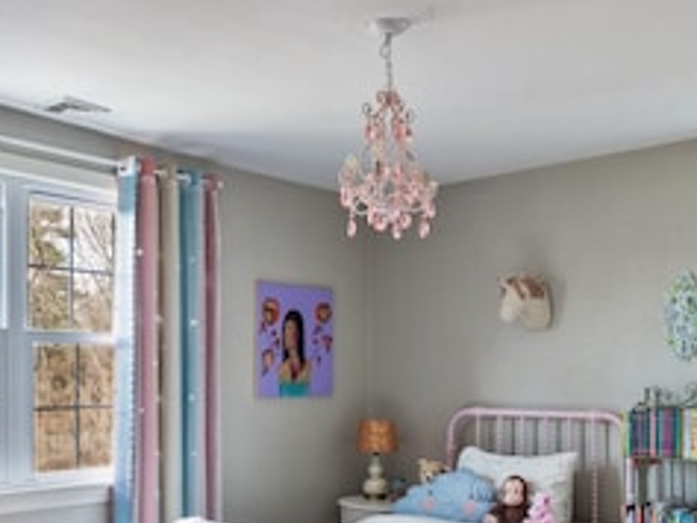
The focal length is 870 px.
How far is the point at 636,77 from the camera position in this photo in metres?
3.26

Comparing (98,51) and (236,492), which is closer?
(98,51)

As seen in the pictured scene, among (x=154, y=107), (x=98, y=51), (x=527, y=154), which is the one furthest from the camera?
(x=527, y=154)

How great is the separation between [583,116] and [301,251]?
173 cm

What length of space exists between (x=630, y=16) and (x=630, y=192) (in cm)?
163

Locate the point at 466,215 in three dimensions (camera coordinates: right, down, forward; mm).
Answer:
(632, -224, 4835)

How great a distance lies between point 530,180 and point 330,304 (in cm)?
127

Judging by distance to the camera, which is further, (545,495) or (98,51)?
(545,495)

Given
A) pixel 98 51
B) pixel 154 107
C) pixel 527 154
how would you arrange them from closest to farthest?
pixel 98 51 < pixel 154 107 < pixel 527 154

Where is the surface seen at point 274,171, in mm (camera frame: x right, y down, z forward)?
(-387, -441, 4624)

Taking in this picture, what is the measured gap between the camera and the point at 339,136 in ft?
13.0

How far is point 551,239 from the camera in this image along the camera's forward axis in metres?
4.47

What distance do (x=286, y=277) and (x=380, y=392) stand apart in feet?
3.08

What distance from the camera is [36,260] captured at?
374cm

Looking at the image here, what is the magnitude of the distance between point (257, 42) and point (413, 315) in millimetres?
2397

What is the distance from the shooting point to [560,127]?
388 centimetres

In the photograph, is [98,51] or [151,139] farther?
[151,139]

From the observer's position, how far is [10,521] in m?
3.43

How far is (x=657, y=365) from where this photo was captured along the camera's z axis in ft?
13.2

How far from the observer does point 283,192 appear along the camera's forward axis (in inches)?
188

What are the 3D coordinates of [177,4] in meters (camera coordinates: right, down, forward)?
(-0.50, -0.72, 2.63)

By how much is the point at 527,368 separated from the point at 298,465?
1330mm

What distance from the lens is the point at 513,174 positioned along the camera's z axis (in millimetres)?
4678
